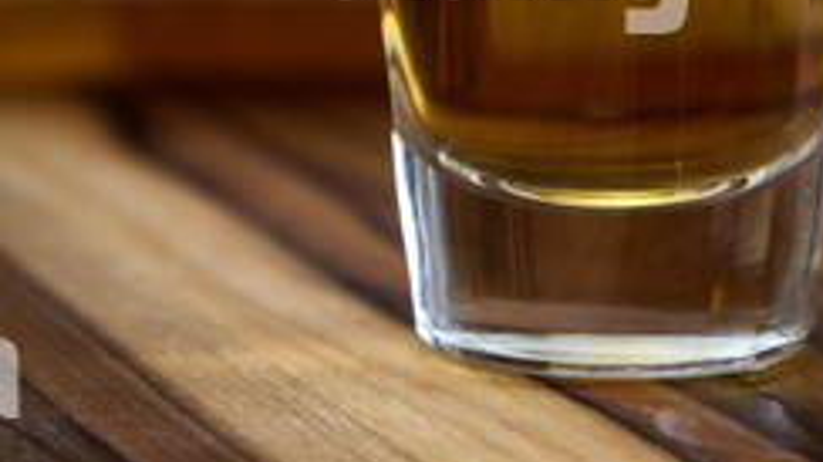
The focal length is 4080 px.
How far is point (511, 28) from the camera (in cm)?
35.8
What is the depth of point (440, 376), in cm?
36.2
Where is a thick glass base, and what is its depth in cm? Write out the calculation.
Pixel: (612, 274)
Endpoints: (409, 268), (811, 274)
Span in pixels = √((811 - 409)² + (274 - 268)²) = 402 px
Physical span ≈ 3.6 cm
Depth = focal length · physical span / span in pixels = 4080 · 3.6 / 402 = 36.5 cm
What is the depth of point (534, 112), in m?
0.357
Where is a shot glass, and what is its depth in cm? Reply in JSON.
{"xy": [605, 18], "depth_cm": 35.7}
